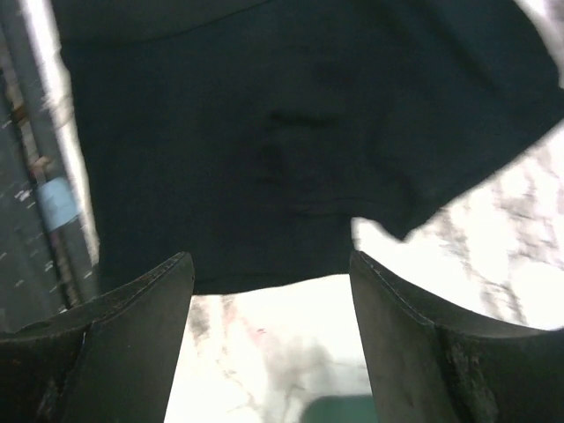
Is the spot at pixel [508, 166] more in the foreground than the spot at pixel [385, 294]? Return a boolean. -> false
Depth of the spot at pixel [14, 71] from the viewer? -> 9.6 inches
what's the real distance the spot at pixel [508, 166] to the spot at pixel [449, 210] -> 2.2 inches
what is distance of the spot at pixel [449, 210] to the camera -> 10.3 inches
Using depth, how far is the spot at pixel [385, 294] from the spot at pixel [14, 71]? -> 11.5 inches
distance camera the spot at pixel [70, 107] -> 9.2 inches
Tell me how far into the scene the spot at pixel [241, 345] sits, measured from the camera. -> 10.3 inches
